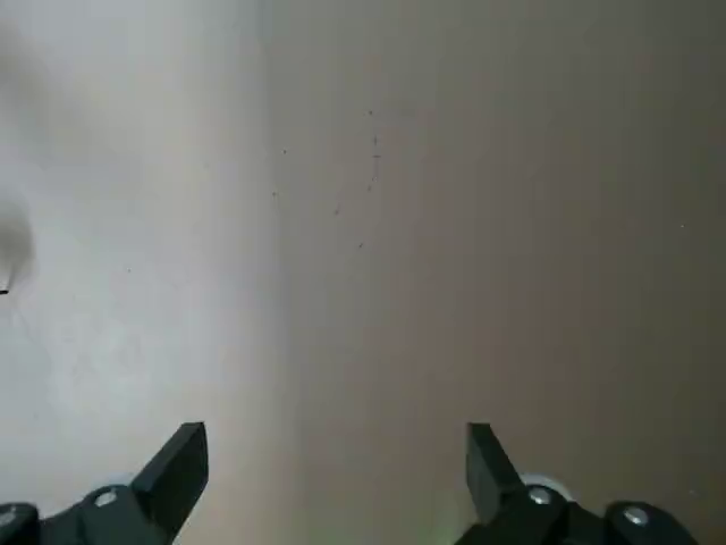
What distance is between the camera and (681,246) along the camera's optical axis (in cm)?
57.0

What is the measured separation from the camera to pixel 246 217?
22.75 inches

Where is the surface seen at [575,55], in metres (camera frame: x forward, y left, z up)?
(0.541, -0.262, 0.273)

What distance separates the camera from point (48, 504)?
64.0 centimetres

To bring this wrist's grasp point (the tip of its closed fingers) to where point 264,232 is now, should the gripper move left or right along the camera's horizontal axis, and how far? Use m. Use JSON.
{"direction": "left", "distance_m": 0.123}

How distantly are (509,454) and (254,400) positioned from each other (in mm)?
366

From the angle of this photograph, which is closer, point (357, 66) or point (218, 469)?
point (357, 66)

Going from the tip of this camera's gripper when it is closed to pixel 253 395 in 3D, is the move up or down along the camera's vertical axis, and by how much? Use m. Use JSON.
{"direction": "down", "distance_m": 0.114}

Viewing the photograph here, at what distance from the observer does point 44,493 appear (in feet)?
2.094

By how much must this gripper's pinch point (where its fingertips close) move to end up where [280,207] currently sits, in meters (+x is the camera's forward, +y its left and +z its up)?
(0.419, 0.101, 0.142)

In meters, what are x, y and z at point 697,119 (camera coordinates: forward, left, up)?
(0.548, -0.418, 0.195)

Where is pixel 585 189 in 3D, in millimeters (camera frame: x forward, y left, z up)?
(563, -285, 110)

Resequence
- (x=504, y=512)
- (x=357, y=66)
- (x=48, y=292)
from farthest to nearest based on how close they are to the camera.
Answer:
1. (x=48, y=292)
2. (x=357, y=66)
3. (x=504, y=512)

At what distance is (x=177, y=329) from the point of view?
60.0 cm

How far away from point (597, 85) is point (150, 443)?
2.524ft

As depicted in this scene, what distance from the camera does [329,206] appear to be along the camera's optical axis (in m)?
0.573

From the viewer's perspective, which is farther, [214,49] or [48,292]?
[48,292]

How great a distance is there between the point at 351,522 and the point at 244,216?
462 millimetres

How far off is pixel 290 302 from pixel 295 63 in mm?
307

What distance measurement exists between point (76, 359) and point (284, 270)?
32.2cm

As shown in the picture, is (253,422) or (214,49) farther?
(253,422)

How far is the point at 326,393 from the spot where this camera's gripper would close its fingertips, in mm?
467

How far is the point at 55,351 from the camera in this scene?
0.609m

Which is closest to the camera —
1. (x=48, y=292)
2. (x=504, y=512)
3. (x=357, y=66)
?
(x=504, y=512)

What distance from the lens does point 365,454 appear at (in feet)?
2.029

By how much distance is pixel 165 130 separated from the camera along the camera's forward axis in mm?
565

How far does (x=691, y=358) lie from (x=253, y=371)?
1.956ft
